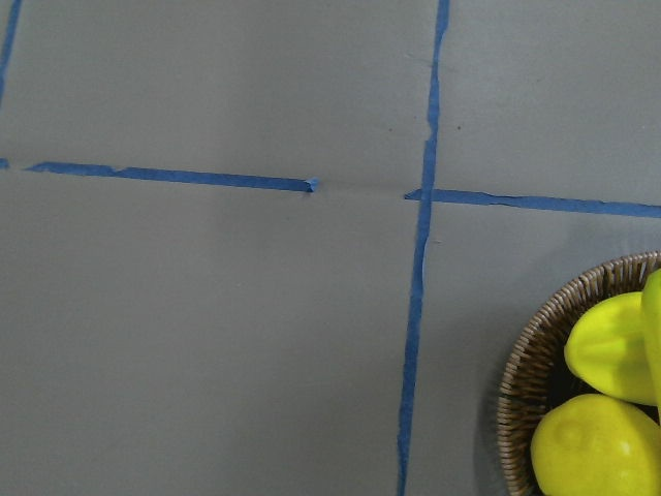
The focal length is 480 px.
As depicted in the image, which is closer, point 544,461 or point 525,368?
point 544,461

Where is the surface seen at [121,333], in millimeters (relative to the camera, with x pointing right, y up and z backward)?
(-173, -71, -393)

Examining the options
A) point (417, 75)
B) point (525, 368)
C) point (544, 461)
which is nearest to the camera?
point (544, 461)

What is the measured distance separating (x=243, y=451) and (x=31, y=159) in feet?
1.028

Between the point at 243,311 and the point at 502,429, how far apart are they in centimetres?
20.8

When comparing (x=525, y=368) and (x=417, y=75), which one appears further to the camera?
(x=417, y=75)

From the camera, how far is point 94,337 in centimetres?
39.4

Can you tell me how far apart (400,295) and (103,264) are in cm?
24.9

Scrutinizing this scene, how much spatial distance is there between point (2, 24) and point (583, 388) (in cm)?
59.0

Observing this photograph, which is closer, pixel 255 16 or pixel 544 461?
pixel 544 461

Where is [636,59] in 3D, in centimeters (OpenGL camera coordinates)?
(24.4, 15.0, -38.1)

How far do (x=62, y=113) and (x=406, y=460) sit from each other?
0.414m

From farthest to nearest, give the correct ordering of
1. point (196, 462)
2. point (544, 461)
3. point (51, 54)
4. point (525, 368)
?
point (51, 54)
point (196, 462)
point (525, 368)
point (544, 461)

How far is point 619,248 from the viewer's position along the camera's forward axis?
36.1 cm

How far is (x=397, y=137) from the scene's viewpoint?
0.392m

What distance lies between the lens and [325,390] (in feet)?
1.210

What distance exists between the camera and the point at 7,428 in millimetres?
391

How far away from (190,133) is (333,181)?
0.132m

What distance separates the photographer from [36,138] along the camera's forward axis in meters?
0.427

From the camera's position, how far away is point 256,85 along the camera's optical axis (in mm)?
412

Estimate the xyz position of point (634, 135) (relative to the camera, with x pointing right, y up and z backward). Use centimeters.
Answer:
(23.7, 8.6, -37.2)

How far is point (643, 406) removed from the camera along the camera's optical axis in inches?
11.54

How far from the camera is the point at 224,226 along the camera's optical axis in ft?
1.302
